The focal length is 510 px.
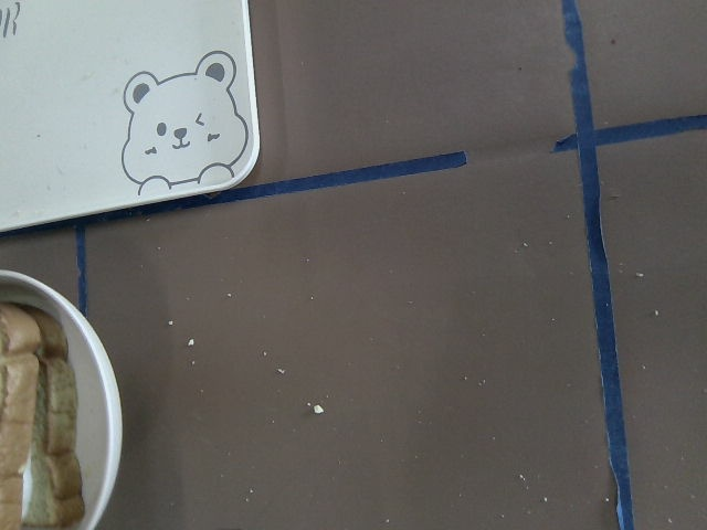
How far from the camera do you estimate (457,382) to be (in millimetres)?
330

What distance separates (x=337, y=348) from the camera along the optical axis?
1.171 ft

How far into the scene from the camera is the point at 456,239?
1.098ft

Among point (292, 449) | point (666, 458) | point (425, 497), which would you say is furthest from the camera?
point (292, 449)

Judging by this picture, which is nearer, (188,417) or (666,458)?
(666,458)

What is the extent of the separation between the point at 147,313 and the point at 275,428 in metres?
0.140

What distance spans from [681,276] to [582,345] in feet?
0.220

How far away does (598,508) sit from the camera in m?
0.301

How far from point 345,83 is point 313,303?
0.519 ft

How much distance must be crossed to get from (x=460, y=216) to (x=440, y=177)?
0.030 meters

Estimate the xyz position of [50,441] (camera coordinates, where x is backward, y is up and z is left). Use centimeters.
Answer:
(-33.4, -11.7, 20.0)

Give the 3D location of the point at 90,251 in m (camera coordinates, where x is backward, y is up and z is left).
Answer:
(-0.428, 0.010, 0.222)

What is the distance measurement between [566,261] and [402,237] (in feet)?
0.340

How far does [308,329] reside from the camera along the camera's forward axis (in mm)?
364

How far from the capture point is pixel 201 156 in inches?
15.59

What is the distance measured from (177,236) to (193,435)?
154 millimetres

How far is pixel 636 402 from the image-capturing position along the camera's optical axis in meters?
0.298

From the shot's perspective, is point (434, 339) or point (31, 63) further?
point (31, 63)

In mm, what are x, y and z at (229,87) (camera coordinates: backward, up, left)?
(-391, 135, 96)

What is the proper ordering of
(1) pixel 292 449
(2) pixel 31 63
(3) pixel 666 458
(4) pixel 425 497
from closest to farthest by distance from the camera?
(3) pixel 666 458, (4) pixel 425 497, (1) pixel 292 449, (2) pixel 31 63

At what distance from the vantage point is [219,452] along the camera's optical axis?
0.382 m

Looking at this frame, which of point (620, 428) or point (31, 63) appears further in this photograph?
point (31, 63)

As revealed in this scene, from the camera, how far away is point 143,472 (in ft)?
1.318
